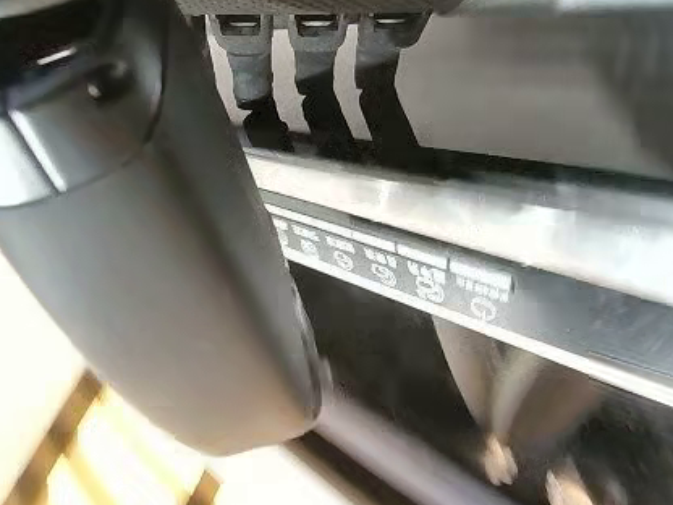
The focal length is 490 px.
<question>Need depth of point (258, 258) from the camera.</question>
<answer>73 mm</answer>
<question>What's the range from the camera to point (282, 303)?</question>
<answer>82 mm</answer>
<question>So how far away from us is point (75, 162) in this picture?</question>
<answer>50 mm</answer>
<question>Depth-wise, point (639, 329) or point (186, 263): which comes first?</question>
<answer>point (186, 263)</answer>
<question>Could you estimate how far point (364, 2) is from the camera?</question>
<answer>75 mm</answer>
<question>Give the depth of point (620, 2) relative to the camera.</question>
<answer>122 mm</answer>
